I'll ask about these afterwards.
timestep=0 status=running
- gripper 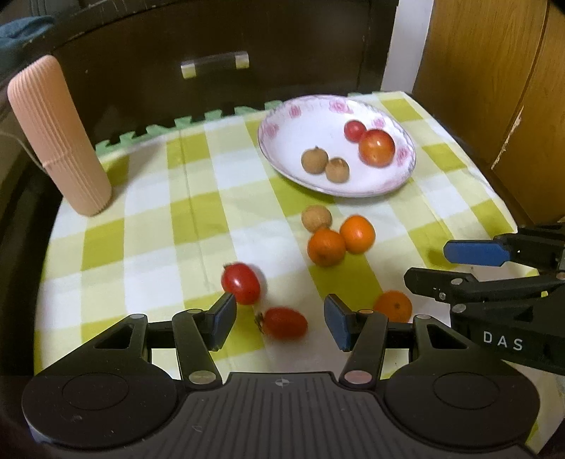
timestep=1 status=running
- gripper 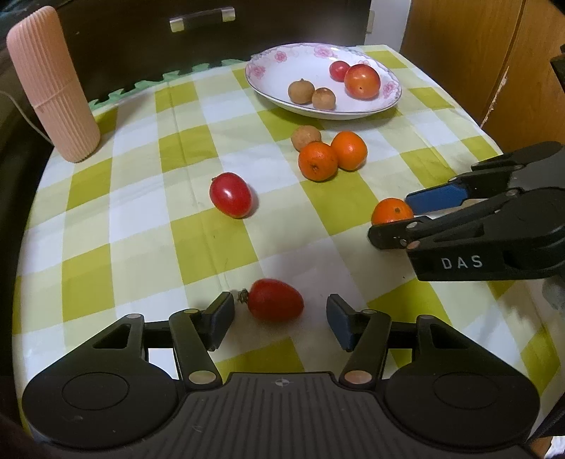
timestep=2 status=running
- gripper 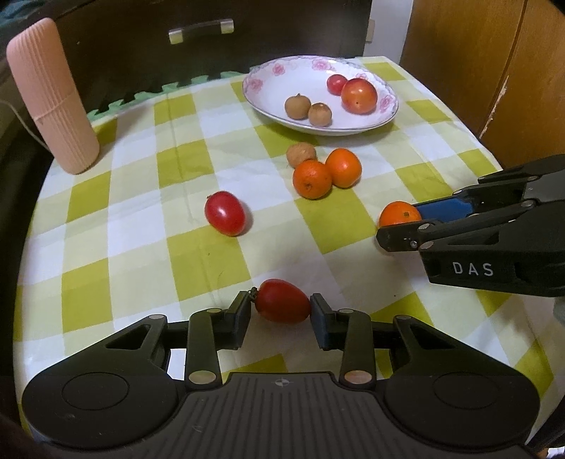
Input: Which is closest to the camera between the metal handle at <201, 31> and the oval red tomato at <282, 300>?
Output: The oval red tomato
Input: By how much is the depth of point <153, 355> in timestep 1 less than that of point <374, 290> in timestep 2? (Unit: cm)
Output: 4.1 centimeters
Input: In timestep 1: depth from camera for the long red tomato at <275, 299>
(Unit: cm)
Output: Approx. 14.4 centimeters
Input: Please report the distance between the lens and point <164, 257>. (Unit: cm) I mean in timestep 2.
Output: Approx. 19.5 centimeters
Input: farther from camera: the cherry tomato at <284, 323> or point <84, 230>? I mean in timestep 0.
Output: Point <84, 230>
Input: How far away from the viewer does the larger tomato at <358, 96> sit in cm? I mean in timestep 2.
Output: Approx. 25.9 centimeters
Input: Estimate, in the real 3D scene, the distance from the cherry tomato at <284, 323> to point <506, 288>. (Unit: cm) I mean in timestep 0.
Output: Approx. 14.8 centimeters
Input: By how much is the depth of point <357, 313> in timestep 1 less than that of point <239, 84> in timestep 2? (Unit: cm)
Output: 21.9 centimeters
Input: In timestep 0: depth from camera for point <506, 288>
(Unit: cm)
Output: Approx. 9.2 centimeters
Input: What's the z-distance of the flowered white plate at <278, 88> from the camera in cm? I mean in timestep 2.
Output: Approx. 30.4 centimeters
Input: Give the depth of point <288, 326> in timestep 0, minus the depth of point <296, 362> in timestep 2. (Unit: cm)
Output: 2.7 centimeters
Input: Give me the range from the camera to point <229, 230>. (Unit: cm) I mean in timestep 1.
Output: Approx. 19.8 centimeters
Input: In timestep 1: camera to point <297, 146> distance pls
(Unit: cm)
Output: Approx. 23.1 centimeters
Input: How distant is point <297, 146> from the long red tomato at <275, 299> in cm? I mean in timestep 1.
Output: Approx. 14.8 centimeters
